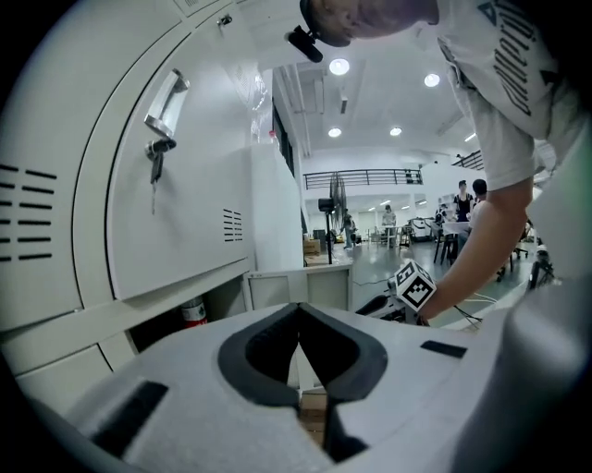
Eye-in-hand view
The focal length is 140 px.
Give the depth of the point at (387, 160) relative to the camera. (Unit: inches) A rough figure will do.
about 201 inches
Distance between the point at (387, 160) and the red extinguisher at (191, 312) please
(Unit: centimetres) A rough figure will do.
about 736 centimetres
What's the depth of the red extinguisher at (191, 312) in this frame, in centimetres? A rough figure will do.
about 28 centimetres
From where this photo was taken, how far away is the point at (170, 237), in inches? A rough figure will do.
about 5 inches
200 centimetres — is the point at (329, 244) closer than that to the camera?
yes
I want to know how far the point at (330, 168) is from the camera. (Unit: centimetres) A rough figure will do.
about 559 centimetres
